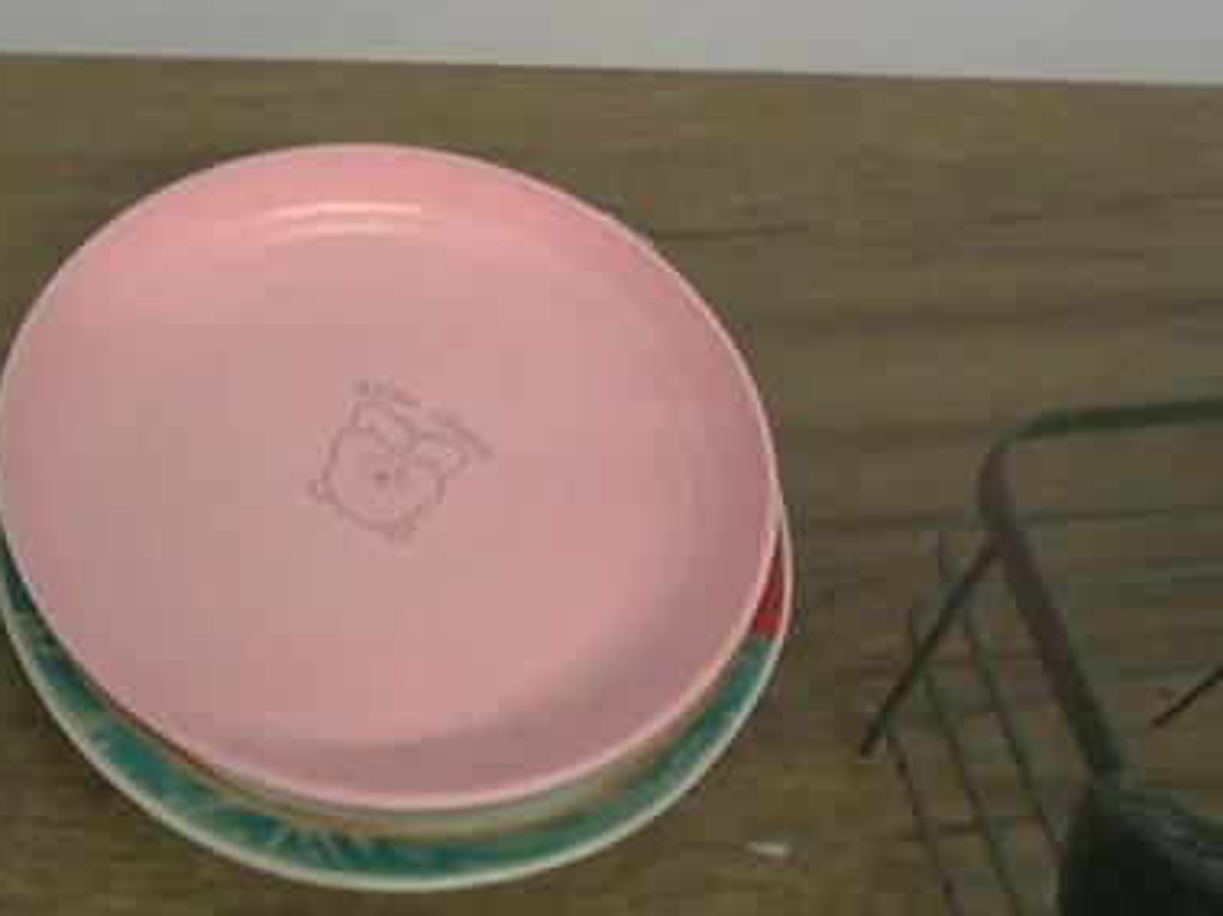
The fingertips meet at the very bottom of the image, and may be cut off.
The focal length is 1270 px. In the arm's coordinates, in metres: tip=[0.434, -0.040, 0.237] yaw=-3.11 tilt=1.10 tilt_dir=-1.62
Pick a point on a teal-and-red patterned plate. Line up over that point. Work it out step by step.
Teal-and-red patterned plate: at (380, 830)
Where the gripper would land: below the picture
Gap right in the picture: about 0.008 m
Gap up in the picture: about 0.068 m
Picture right, in the arm's axes = (cos(yaw), sin(yaw)) = (cos(-3.11), sin(-3.11)) = (-1.000, -0.032)
Picture up, in the arm's axes = (-sin(yaw), cos(yaw)) = (0.032, -1.000)
Move = gap right * picture right + gap up * picture up = 0.008 * (-1.000, -0.032) + 0.068 * (0.032, -1.000) = (-0.006, -0.068) m
New position = tip + move = (0.434, -0.040) + (-0.006, -0.068) = (0.428, -0.108) m
Distance to move = sqrt((-0.006)^2 + (-0.068)^2) = 0.068 m
Already lined up (within 0.02 m)? 0.068 >= 0.02, so no
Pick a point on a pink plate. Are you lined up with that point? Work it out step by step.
Pink plate: at (380, 470)
Where the gripper would land: below the picture
Gap right in the picture: about 0.005 m
Gap up in the picture: about 0.167 m
Picture right, in the arm's axes = (cos(yaw), sin(yaw)) = (cos(-3.11), sin(-3.11)) = (-1.000, -0.032)
Picture up, in the arm's axes = (-sin(yaw), cos(yaw)) = (0.032, -1.000)
Move = gap right * picture right + gap up * picture up = 0.005 * (-1.000, -0.032) + 0.167 * (0.032, -1.000) = (0.000, -0.167) m
New position = tip + move = (0.434, -0.040) + (0.000, -0.167) = (0.434, -0.207) m
Distance to move = sqrt(0.000^2 + (-0.167)^2) = 0.167 m
Lined up (within 0.02 m)? 0.167 >= 0.02, so no
